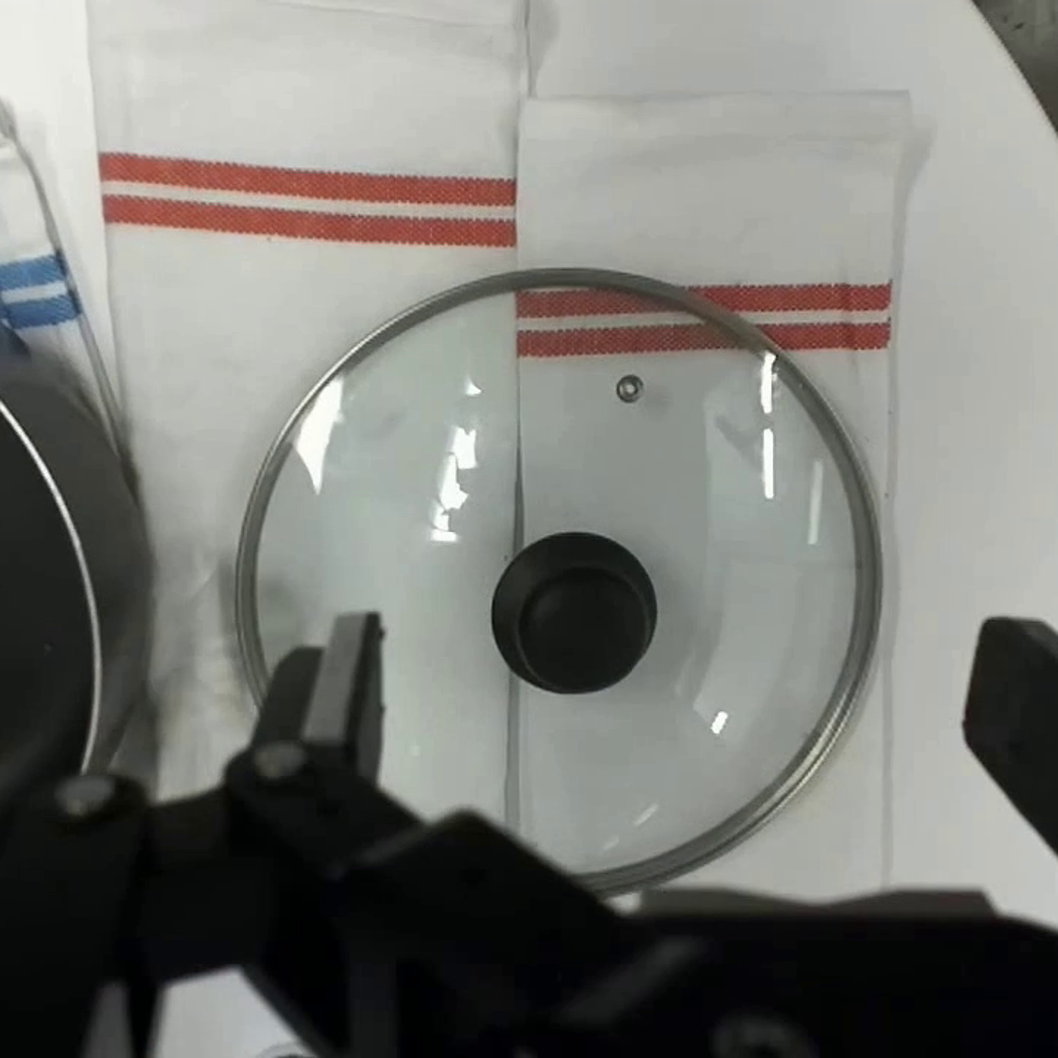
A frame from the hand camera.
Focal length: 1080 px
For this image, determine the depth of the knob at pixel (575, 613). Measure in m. 0.378m
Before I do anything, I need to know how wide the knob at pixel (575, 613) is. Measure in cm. 5.9cm
